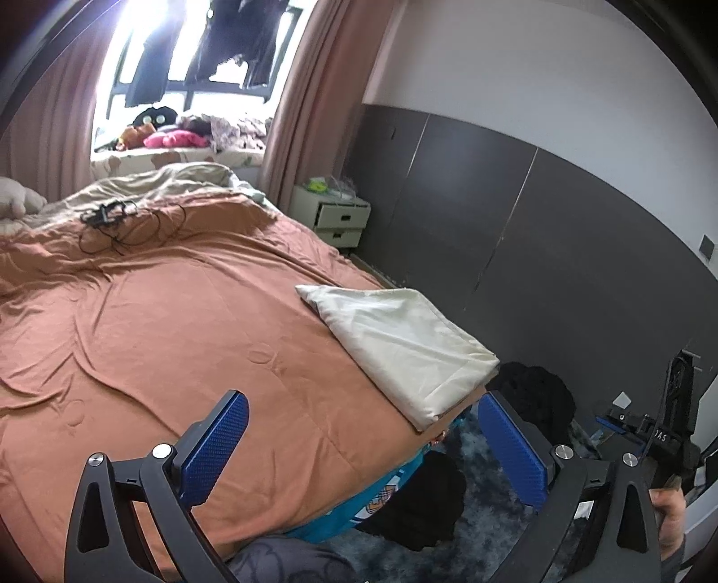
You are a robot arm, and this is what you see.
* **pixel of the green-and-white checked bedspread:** green-and-white checked bedspread not visible
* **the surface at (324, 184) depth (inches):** 66.2
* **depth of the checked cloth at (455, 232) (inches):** not in frame
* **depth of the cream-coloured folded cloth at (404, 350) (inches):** 21.6
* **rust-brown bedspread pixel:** (180, 337)
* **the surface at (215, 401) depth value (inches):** 15.1
